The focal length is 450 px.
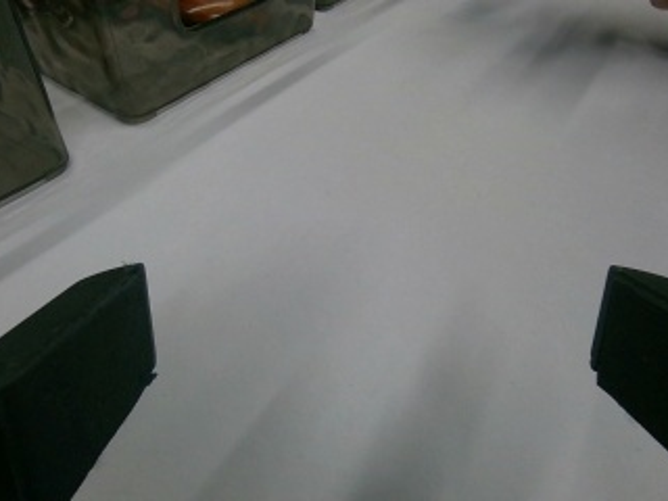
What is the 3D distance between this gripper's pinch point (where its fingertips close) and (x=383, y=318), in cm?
5.3

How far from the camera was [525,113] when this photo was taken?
0.861 ft

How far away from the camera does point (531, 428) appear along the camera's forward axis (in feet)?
0.470

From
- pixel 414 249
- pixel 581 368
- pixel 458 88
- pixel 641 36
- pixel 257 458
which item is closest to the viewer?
pixel 257 458

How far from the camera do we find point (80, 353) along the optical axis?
0.210 feet

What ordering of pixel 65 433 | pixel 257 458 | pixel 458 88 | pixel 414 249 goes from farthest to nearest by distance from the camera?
1. pixel 458 88
2. pixel 414 249
3. pixel 257 458
4. pixel 65 433

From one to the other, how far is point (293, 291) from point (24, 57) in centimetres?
12.1

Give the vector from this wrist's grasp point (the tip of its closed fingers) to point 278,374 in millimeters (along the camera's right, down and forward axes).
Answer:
(-27, 32, 31)

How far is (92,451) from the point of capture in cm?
6.7

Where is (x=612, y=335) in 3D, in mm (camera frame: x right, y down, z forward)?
(49, 15, 80)

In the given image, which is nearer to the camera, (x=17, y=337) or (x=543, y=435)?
(x=17, y=337)

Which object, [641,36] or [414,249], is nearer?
[414,249]

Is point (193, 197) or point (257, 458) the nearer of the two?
point (257, 458)

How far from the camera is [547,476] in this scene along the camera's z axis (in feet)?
0.442

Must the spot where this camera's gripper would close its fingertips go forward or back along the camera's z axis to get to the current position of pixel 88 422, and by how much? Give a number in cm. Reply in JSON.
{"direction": "back", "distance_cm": 4.8}

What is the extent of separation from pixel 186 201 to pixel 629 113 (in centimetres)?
26.6

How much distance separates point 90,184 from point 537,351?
0.186 meters

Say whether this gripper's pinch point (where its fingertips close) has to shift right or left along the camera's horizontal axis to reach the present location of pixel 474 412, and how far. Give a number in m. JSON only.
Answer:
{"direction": "right", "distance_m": 0.036}

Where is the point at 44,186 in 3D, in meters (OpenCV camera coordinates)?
(-0.117, -0.026, 0.181)

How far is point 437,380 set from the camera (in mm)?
150

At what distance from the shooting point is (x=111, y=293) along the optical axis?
0.235ft

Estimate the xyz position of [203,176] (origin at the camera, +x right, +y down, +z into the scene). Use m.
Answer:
(-0.057, -0.032, 0.196)

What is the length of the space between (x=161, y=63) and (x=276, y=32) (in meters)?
0.087

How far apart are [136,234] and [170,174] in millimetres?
36

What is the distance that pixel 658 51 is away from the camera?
1.117 ft

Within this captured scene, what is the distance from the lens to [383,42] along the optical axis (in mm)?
297

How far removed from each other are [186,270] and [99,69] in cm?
10.3
